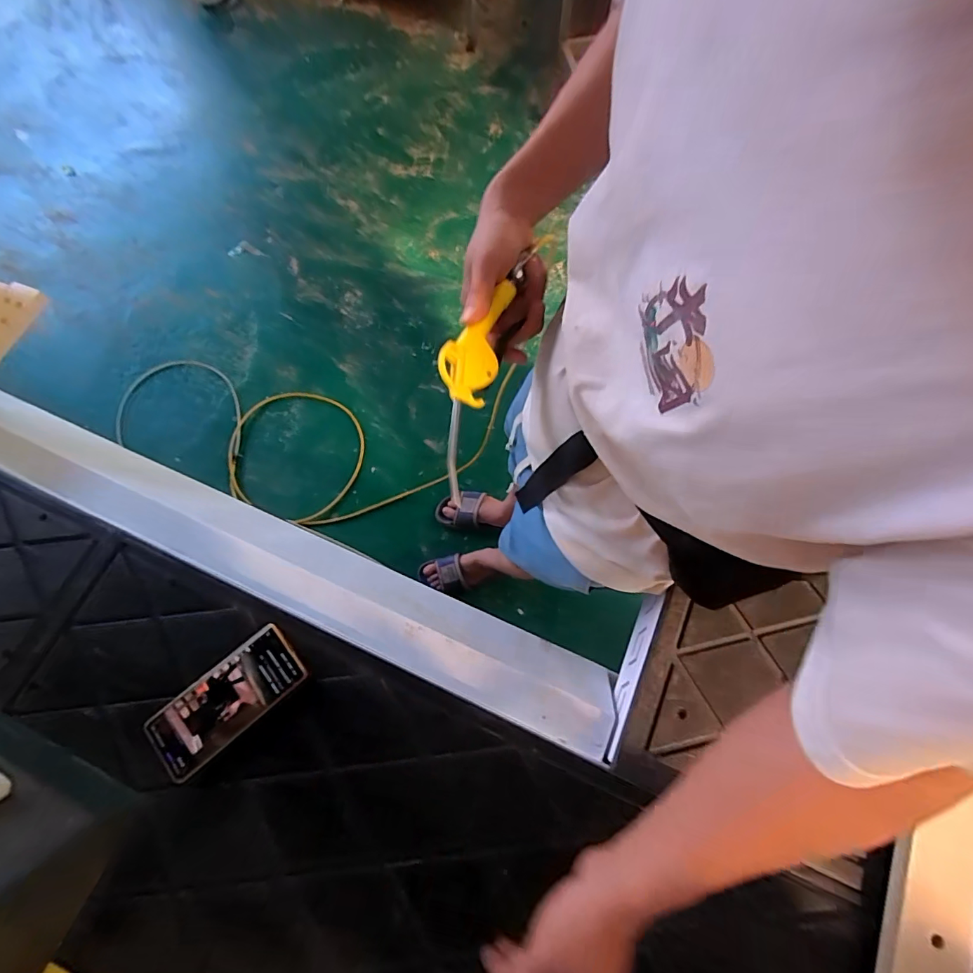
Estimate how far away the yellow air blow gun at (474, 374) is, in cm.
42.6
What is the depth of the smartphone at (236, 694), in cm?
50.7
